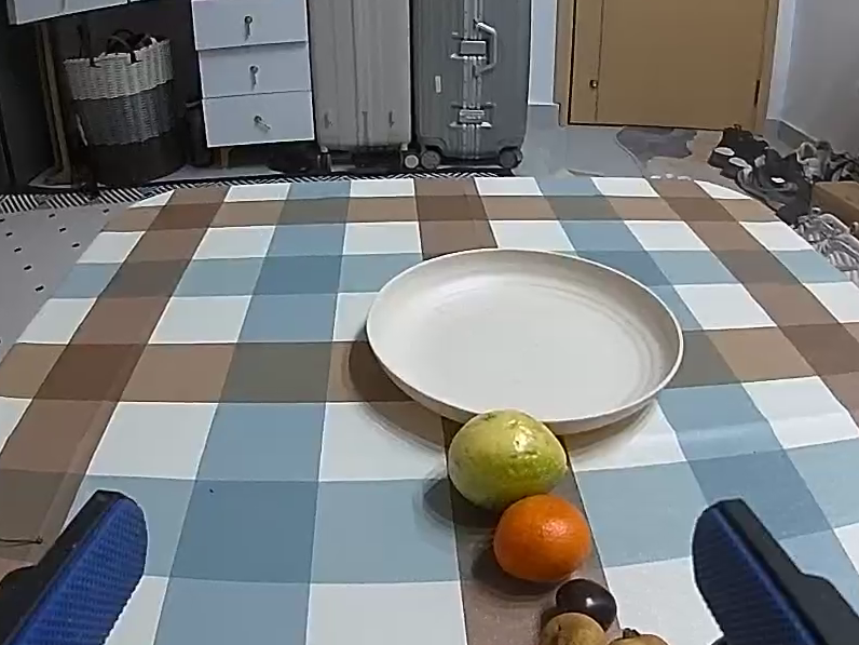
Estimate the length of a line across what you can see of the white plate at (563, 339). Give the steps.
Actual span ≈ 19.8 cm
Edge pixels: (367, 318), (679, 358)
Span in the image = sqrt((679 - 367)^2 + (358 - 318)^2) = 315 px
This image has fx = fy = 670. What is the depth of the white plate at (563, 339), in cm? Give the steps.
Distance from the camera = focal length * actual span / span in the image = 670 * 19.8 / 315 = 42.1 cm
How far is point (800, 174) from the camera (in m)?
1.808
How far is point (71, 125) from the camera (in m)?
2.036
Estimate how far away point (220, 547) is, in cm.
28.9
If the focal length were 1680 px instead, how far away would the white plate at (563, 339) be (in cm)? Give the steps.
Distance from the camera = focal length * actual span / span in the image = 1680 * 19.8 / 315 = 105.6 cm
